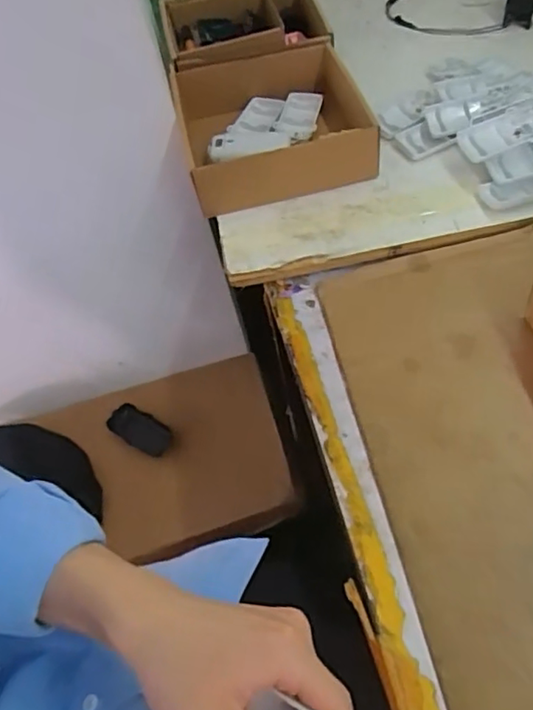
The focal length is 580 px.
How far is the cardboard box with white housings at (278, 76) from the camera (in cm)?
69.1
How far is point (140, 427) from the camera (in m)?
0.929
